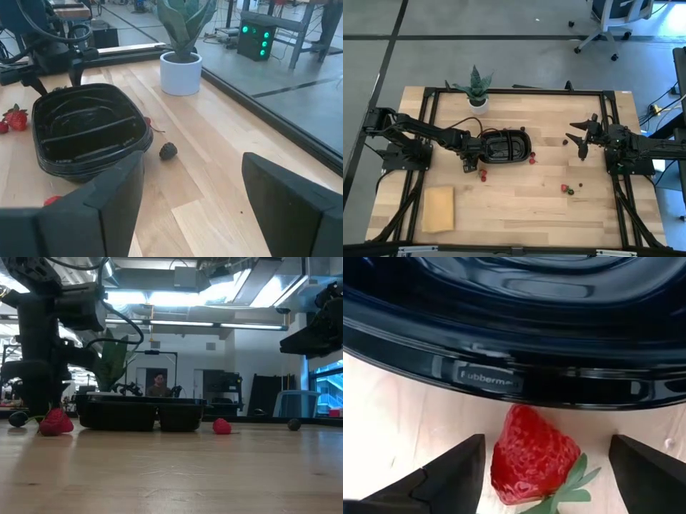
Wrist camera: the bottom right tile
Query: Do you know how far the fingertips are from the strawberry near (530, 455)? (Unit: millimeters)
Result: 19 mm
